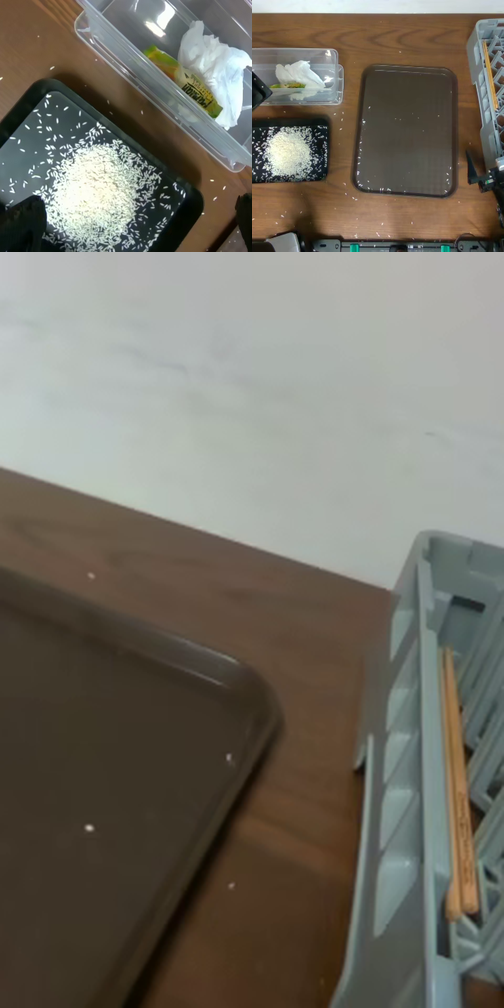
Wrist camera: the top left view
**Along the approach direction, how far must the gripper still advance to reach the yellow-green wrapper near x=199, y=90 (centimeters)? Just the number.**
22

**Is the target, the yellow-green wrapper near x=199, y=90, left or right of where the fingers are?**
right

